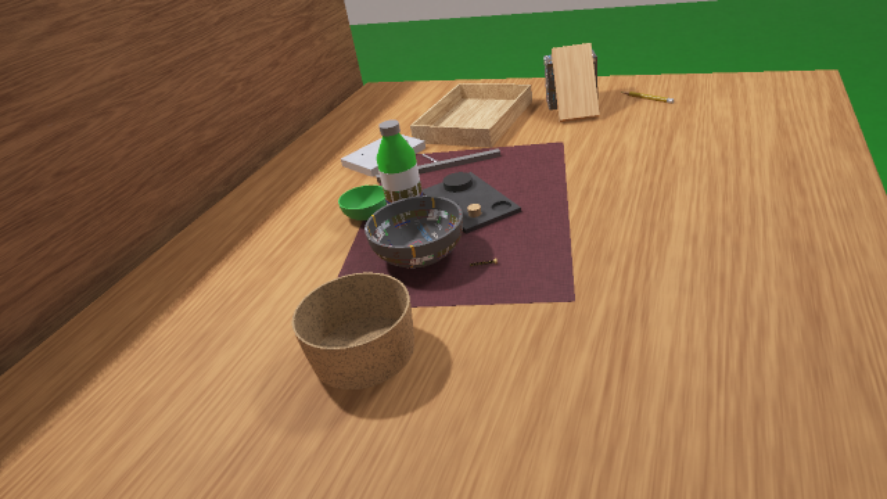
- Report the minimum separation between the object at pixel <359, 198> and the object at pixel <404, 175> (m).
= 0.011
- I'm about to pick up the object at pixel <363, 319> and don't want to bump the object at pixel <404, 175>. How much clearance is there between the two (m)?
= 0.207
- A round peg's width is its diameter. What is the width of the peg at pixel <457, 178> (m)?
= 0.049
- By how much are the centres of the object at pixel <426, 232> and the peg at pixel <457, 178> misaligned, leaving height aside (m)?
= 0.194
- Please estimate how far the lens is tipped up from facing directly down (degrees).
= 57
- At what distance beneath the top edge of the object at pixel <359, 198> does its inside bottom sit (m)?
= 0.032
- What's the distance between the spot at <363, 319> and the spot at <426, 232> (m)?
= 0.201
